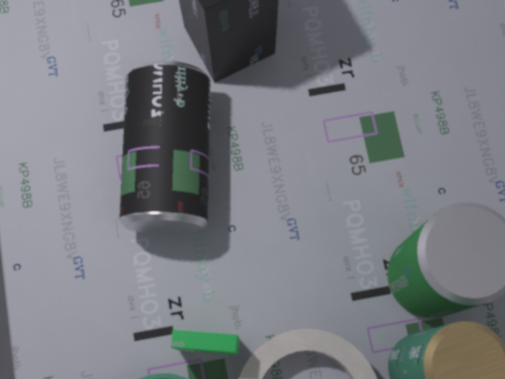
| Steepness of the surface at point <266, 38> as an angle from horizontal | 90 deg |
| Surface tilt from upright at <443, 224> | 90 deg |
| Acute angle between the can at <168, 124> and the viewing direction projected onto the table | 1 deg |
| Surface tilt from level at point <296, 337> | 0 deg |
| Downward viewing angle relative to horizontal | 76 deg |
